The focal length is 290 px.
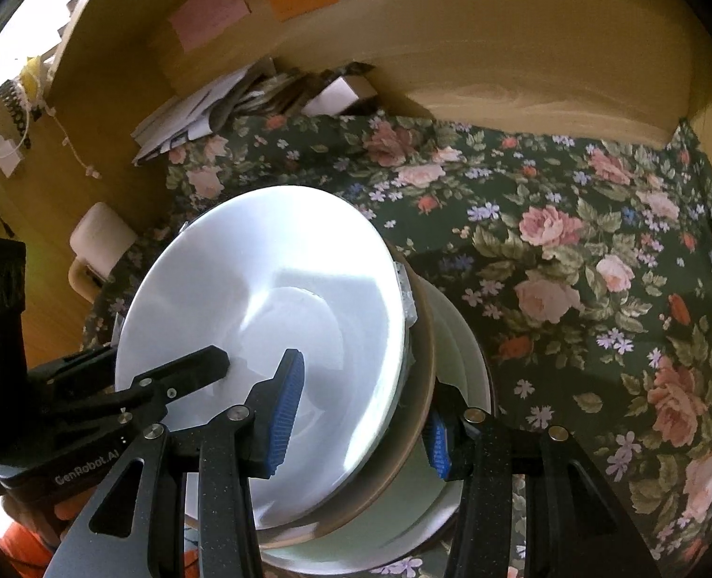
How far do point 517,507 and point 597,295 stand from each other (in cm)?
14.4

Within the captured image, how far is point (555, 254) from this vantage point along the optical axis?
0.18 metres

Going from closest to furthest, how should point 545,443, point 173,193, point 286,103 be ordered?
point 545,443 → point 286,103 → point 173,193

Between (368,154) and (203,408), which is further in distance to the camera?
(368,154)

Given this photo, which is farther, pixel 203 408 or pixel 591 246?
pixel 591 246

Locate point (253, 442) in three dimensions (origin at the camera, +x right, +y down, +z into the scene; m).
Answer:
(-0.028, 0.042, 0.068)

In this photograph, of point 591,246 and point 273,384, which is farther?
point 591,246

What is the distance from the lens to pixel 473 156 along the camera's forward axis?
0.930ft

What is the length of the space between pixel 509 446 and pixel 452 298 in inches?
5.21

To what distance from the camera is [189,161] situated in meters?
0.29

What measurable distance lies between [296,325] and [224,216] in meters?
0.07

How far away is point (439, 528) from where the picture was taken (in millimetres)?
89

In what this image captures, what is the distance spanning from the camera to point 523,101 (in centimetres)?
24.5

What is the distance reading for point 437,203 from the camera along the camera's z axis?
242 millimetres

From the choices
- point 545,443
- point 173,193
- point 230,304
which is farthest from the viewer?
point 173,193

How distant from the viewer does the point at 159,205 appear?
14.91 inches

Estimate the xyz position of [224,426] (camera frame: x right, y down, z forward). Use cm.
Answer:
(-3.7, 3.9, 6.9)

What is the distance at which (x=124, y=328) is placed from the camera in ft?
0.39

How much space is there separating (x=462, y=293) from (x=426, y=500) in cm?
13.1

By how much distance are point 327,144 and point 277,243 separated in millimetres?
191

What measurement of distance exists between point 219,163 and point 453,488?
1.204ft

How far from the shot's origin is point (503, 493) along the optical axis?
4.7cm

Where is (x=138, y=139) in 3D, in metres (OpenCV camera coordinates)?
(-0.347, -0.240, 0.321)
